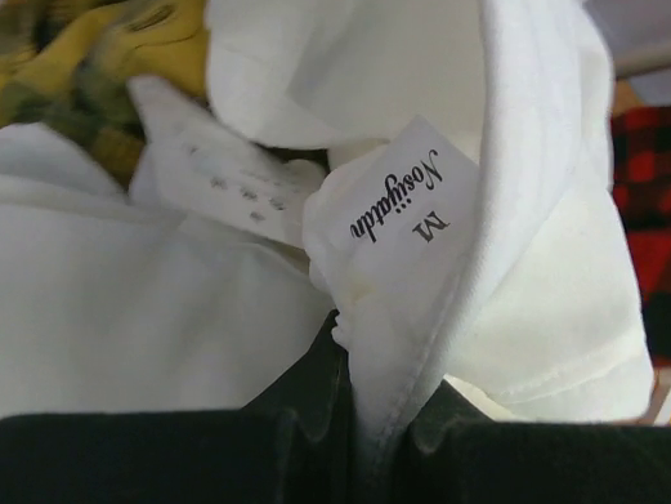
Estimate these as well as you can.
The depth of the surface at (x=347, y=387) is 91 millimetres.
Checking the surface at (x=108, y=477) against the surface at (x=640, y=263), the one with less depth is the surface at (x=108, y=477).
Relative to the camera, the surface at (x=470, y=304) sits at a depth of 80 millimetres.
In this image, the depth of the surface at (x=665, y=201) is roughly 344 millimetres.
